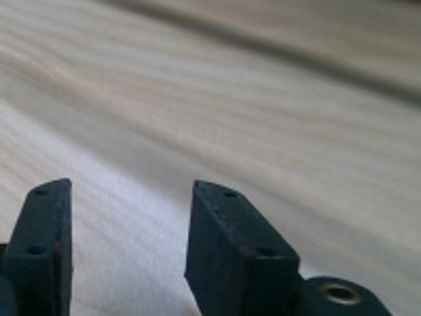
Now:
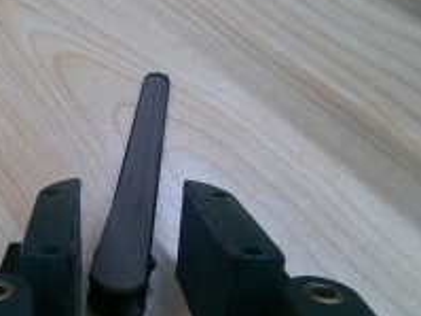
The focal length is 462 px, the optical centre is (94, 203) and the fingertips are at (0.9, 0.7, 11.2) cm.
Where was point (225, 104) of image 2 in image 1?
out of view
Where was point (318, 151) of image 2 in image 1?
out of view
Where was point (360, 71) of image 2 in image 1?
[32, 37]
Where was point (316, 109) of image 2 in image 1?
out of view
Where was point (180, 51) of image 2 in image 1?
out of view
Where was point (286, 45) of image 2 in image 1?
out of view
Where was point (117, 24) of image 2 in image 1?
out of view
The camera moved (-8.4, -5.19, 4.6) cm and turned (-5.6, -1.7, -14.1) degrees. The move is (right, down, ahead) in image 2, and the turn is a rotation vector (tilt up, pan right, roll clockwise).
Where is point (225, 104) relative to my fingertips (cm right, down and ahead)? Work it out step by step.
Match in image 1: out of view, so can't triangulate
Estimated depth ≈ 13.7 cm
Right of the camera = (x - centre x) × depth / focal length = (225 - 94) × 13.7 / 462 = 3.9 cm
Down from the camera = (y - centre y) × depth / focal length = (104 - 203) × 13.7 / 462 = -2.9 cm
From the fingertips = (right, down, depth) - fingertips = (3.9, -2.9, 13.7) - (0.9, 0.7, 11.2) = (3.0, -3.6, 2.5) cm
Between the fingers? no
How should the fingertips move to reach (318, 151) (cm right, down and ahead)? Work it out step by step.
Match in image 1: out of view, so can't triangulate
Estimated depth ≈ 12.7 cm
Right of the camera = (x - centre x) × depth / focal length = (318 - 94) × 12.7 / 462 = 6.2 cm
Down from the camera = (y - centre y) × depth / focal length = (151 - 203) × 12.7 / 462 = -1.4 cm
From the fingertips = (right, down, depth) - fingertips = (6.2, -1.4, 12.7) - (0.9, 0.7, 11.2) = (5.3, -2.1, 1.5) cm
Between the fingers? no
